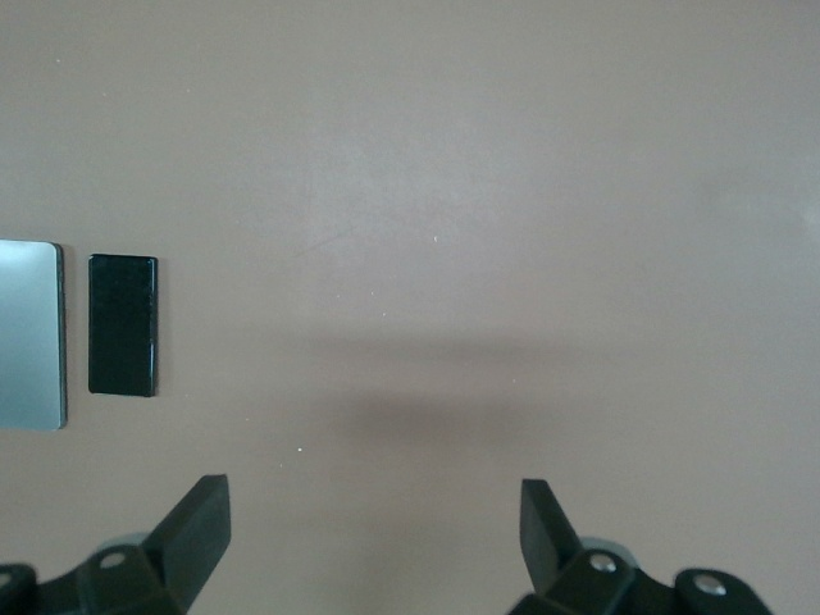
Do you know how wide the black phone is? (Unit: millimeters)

76 mm.

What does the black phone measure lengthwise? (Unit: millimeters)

156 mm.

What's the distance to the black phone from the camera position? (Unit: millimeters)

542 mm.

